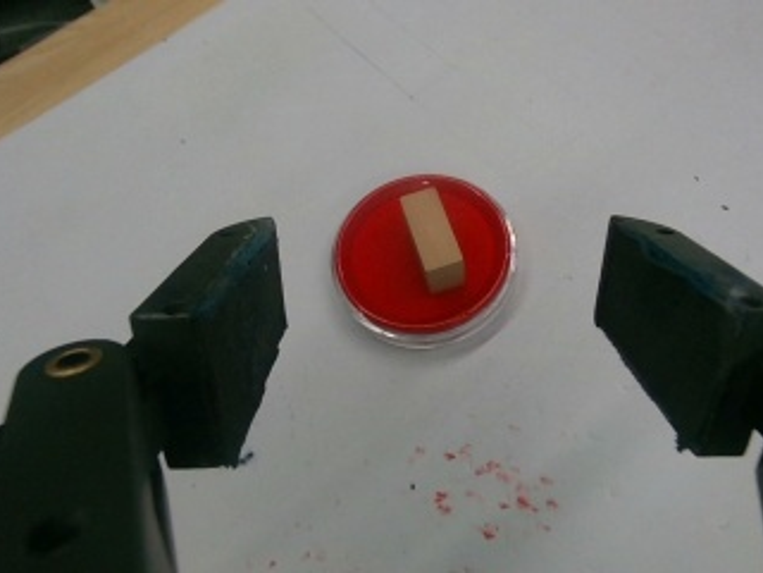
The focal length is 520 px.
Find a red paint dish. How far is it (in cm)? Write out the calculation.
Position in the image: (420, 318)
Endpoints: (335, 261), (513, 261)
Size in the image = 513 - 335 = 178 px
Actual size: about 7.6 cm
Distance = focal length * actual size / size in the image = 520 * 7.6 / 178 = 22.2 cm
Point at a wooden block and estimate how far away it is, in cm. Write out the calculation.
Position in the image: (430, 230)
Endpoints: (418, 191), (451, 288)
Size in the image = sqrt((451 - 418)^2 + (288 - 191)^2) = 102 px
Actual size: about 4.1 cm
Distance = focal length * actual size / size in the image = 520 * 4.1 / 102 = 20.9 cm
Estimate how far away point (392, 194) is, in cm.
23.7
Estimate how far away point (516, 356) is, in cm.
21.3
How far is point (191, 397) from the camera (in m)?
0.077
